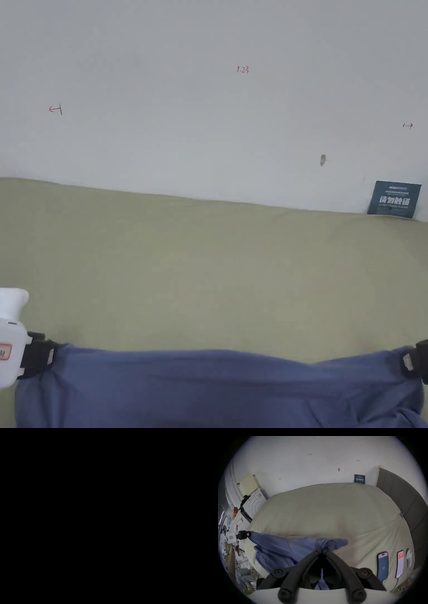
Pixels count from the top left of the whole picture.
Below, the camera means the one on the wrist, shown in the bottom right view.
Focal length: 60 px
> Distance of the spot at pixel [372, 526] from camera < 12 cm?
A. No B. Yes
A.
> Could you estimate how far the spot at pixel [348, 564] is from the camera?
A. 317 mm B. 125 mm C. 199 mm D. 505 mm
C.
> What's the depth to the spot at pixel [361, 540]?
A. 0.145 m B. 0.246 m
B.
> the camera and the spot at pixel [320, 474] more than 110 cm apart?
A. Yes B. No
B.
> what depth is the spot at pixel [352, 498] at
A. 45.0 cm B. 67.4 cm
A.
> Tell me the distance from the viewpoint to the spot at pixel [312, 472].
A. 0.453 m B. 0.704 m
B.
